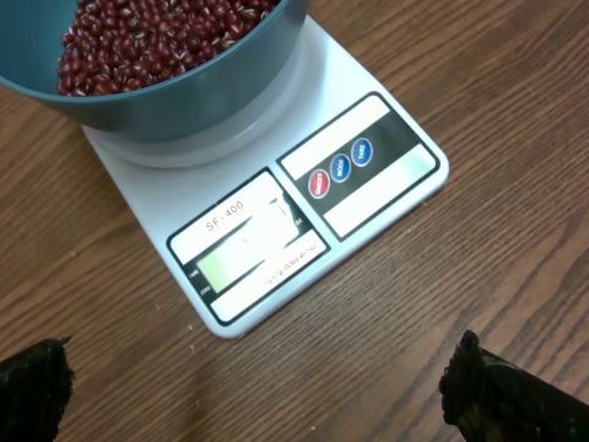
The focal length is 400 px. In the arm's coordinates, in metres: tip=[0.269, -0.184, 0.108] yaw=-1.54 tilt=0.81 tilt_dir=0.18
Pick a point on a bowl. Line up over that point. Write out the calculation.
Bowl: at (11, 30)
Where the gripper would land: (298, 364)
Offset right in the image: about -0.135 m
Offset up in the image: about 0.157 m
Image right, in the arm's axes = (cos(yaw), sin(yaw)) = (cos(-1.54), sin(-1.54)) = (0.031, -1.000)
Image up, in the arm's axes = (-sin(yaw), cos(yaw)) = (1.000, 0.031)
Move = offset right * image right + offset up * image up = -0.135 * (0.031, -1.000) + 0.157 * (1.000, 0.031) = (0.153, 0.140) m
Goal = tip + move = (0.269, -0.184) + (0.153, 0.140) = (0.422, -0.044) m
Length of the move = sqrt(0.153^2 + 0.140^2) = 0.207 m
Already lined up (within 0.02 m)? 0.207 >= 0.02, so no
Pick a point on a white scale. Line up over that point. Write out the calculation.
White scale: at (259, 197)
Where the gripper would land: (298, 364)
Offset right in the image: about -0.017 m
Offset up in the image: about 0.083 m
Image right, in the arm's axes = (cos(yaw), sin(yaw)) = (cos(-1.54), sin(-1.54)) = (0.031, -1.000)
Image up, in the arm's axes = (-sin(yaw), cos(yaw)) = (1.000, 0.031)
Move = offset right * image right + offset up * image up = -0.017 * (0.031, -1.000) + 0.083 * (1.000, 0.031) = (0.082, 0.020) m
Goal = tip + move = (0.269, -0.184) + (0.082, 0.020) = (0.351, -0.164) m
Length of the move = sqrt(0.082^2 + 0.020^2) = 0.084 m
Already lined up (within 0.02 m)? 0.084 >= 0.02, so no
